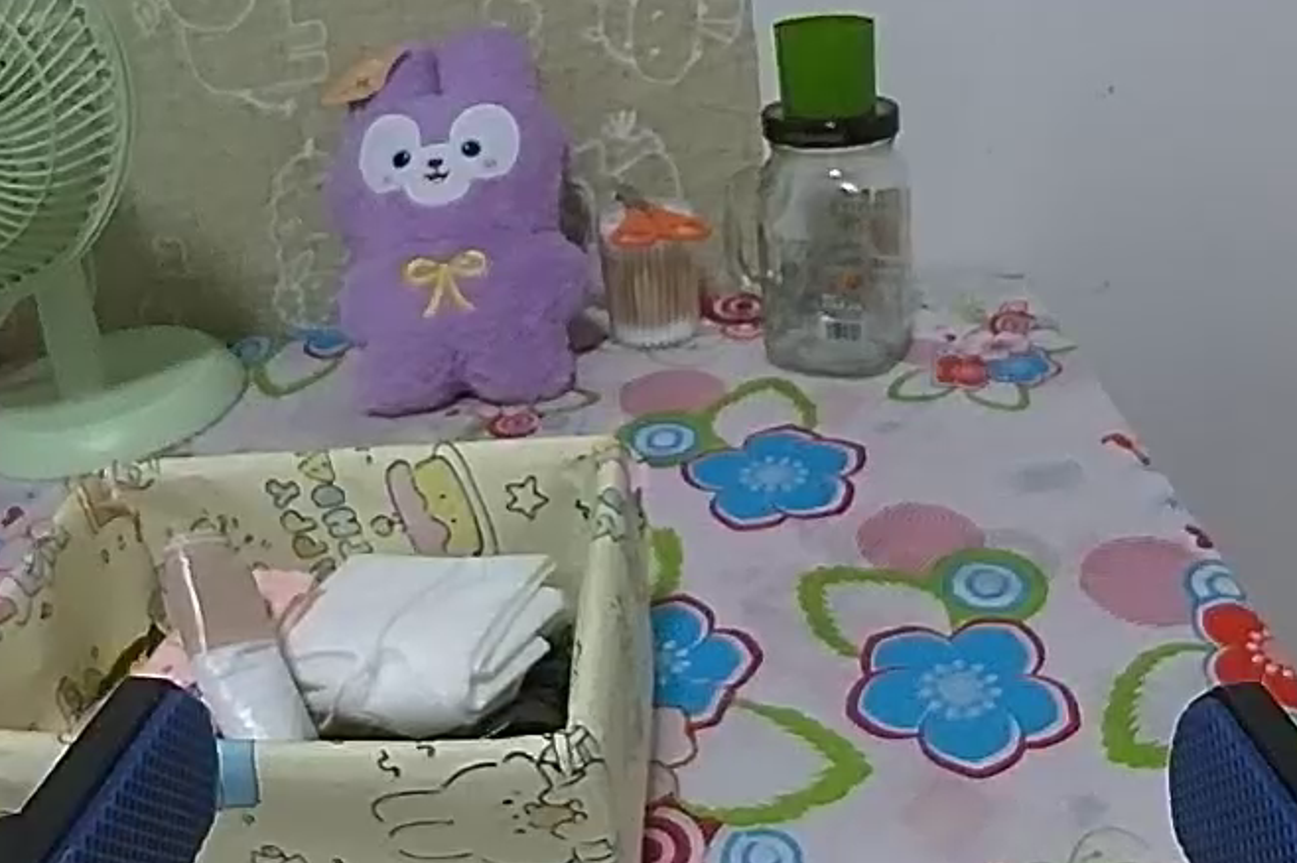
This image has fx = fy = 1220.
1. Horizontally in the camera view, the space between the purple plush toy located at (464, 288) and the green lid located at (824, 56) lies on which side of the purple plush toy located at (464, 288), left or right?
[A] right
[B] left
A
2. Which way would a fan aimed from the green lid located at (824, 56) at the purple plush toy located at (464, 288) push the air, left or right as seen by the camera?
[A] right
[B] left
B
